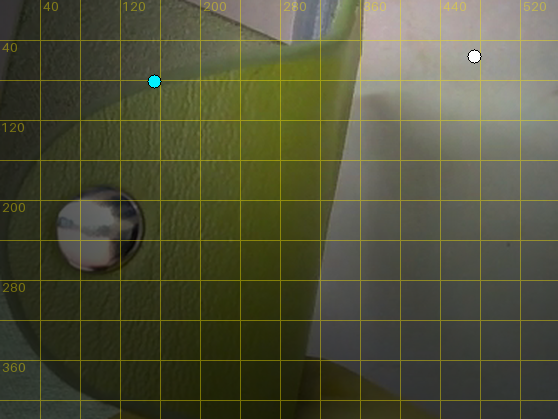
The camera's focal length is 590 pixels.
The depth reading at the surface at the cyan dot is 0.066 m.
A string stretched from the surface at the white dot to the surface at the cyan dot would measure 0.105 m.
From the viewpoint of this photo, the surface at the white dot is 0.147 m away.
